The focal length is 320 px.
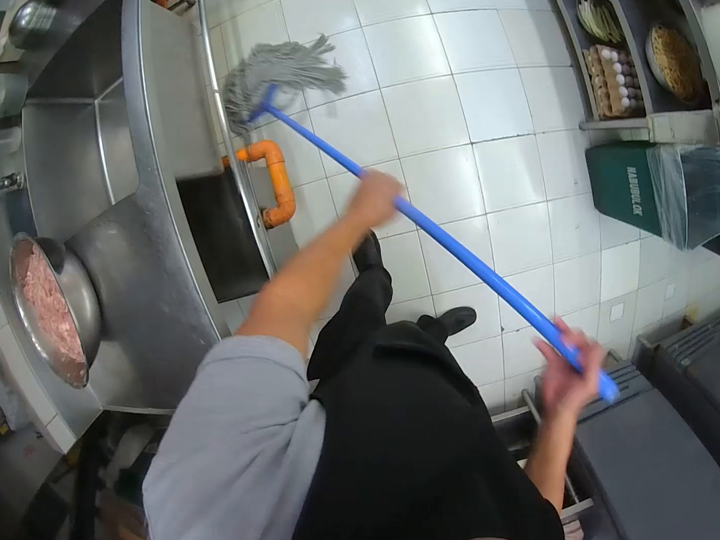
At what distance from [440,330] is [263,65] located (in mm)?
1397

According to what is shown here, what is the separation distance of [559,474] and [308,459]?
424 millimetres

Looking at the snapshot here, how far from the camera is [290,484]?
0.166 metres

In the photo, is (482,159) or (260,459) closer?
(260,459)

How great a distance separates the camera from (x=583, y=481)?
82.0 centimetres

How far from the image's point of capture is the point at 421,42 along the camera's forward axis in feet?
3.403

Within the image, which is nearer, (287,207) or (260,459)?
(260,459)

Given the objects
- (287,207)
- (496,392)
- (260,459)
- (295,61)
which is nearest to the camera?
(260,459)

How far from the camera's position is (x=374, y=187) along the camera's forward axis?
627mm

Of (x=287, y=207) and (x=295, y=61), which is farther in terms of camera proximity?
(x=295, y=61)

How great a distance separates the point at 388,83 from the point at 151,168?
1.012 meters

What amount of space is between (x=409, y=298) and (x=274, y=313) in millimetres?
1047

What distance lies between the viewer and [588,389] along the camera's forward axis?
364mm

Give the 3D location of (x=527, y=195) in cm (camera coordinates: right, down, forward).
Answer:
(72.2, -32.6, 120.9)

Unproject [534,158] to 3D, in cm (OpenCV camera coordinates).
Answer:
(75.4, -49.1, 116.2)

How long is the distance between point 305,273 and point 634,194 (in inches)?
47.50

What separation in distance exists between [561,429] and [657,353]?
155.0 centimetres

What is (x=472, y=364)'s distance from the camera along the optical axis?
1.418 m

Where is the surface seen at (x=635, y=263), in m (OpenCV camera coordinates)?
(1.553, -0.039, 1.277)

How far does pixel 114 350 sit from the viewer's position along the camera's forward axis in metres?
0.608

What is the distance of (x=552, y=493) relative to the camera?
33.8 cm

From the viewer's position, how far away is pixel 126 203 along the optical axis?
18.53 inches

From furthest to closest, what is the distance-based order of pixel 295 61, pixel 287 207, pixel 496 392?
1. pixel 496 392
2. pixel 295 61
3. pixel 287 207
